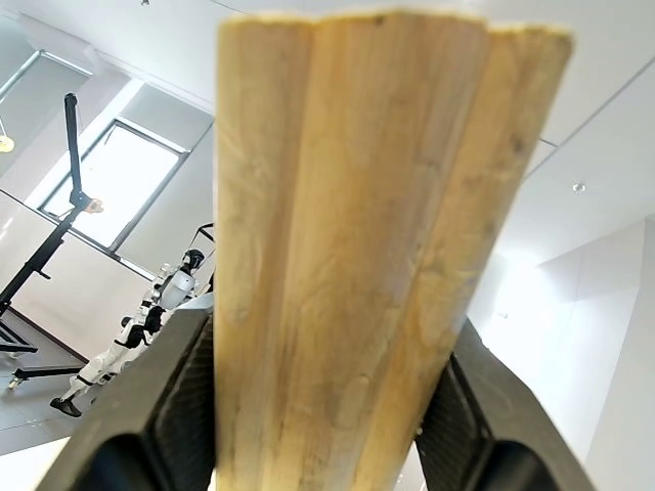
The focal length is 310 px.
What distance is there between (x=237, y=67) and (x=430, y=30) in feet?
0.085

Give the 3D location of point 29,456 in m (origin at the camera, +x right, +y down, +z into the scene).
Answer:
(-0.556, 0.353, 0.565)

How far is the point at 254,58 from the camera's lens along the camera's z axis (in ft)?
0.140

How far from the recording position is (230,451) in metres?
0.068

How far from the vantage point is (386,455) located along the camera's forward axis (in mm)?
68

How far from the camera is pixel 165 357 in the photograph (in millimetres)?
60

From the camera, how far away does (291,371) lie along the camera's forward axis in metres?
0.060

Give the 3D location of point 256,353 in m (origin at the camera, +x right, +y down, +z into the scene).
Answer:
(-0.014, 0.016, 0.059)

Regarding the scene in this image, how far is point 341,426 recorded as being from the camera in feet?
0.208

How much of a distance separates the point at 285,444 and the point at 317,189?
53 mm

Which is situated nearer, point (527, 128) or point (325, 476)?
point (527, 128)

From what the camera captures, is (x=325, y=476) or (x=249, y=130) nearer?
(x=249, y=130)

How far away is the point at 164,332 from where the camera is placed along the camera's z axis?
66 mm

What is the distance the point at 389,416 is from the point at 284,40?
68mm

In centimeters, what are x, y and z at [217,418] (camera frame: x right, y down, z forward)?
(-2.3, 3.2, 6.6)

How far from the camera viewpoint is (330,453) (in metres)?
0.066

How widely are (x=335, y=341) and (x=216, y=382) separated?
0.088ft

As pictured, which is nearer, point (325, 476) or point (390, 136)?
point (390, 136)

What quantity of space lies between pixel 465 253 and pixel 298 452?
0.174ft

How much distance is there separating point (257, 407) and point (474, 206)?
5.5 cm

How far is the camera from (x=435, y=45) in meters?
0.040
